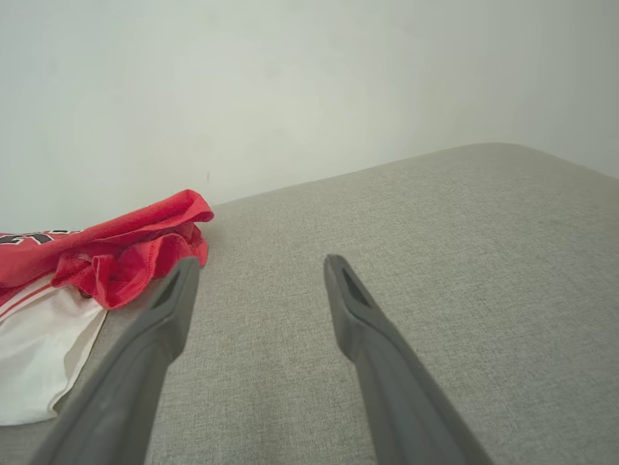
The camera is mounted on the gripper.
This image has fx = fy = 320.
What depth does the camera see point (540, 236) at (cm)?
26.4 cm
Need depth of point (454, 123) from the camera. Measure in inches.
24.1 in
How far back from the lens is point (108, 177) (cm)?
58.2 cm
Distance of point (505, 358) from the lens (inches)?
7.1 in
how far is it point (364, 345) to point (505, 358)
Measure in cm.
14.5 cm
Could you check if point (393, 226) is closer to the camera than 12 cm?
nope
